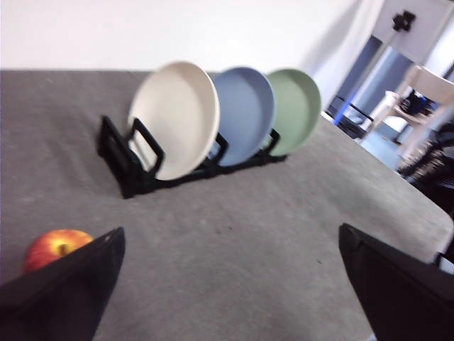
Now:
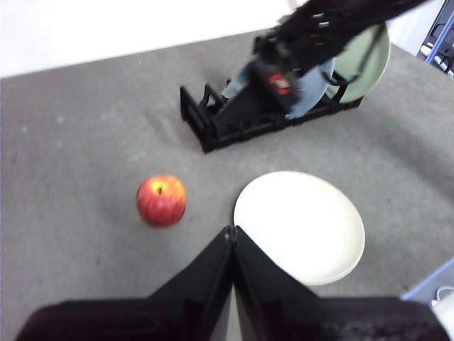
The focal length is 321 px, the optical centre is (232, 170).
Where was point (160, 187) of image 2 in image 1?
[63, 247]
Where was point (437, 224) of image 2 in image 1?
hidden
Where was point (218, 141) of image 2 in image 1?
[143, 185]
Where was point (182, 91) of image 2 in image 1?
[106, 121]
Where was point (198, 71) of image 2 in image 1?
[121, 102]
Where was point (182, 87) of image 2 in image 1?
[106, 117]
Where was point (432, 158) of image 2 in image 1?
[351, 218]
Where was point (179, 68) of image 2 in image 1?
[98, 95]
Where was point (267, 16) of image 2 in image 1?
[198, 59]
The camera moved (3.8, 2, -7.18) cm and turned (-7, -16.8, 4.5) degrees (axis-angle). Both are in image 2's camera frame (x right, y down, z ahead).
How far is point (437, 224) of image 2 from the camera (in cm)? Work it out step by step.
In image 1: hidden, so can't triangulate
Estimated depth ≈ 54.6 cm
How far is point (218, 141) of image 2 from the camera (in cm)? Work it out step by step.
In image 1: (143, 185)
Lens distortion: small
Corrected for the turn = (143, 185) rotated by (7, 16.8, -4.5) degrees = (239, 149)
Disparity in x = 239 - 218 = 21 px
Pixels from centre = 239 - 232 = 7 px
Depth = (focal length × move right - pixels from centre × move ahead) / disparity = (321 × 3.8 - 7 × (-7.18)) / 21 = (1219.8 - (-50.26)) / 21 = 1270.06 / 21 = 60.5 cm
